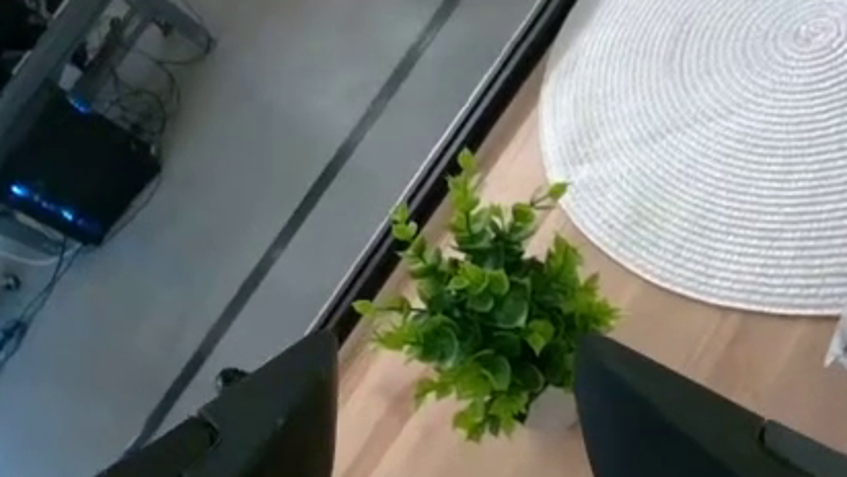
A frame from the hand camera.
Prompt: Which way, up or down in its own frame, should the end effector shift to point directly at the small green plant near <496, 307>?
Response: down

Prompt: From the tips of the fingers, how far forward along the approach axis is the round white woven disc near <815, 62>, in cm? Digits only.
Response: 32.4

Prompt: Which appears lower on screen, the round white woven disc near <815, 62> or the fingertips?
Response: the fingertips

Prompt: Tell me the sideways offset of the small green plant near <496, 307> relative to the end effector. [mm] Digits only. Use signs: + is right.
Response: +29

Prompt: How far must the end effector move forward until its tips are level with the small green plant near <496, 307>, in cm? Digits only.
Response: 17.8

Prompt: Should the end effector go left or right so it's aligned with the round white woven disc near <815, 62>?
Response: right

